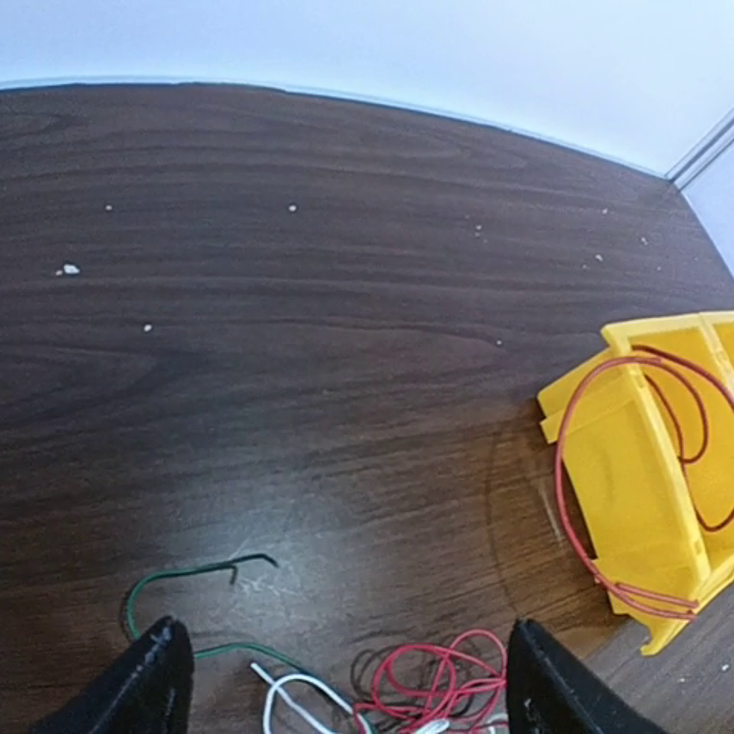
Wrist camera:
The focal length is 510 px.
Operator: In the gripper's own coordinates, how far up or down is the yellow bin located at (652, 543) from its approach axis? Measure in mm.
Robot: Down: 82 mm.
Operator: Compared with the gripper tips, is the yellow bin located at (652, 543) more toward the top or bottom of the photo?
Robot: Top.
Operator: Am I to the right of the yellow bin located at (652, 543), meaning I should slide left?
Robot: Nope.
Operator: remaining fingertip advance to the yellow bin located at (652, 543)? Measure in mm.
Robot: Approximately 109 mm.
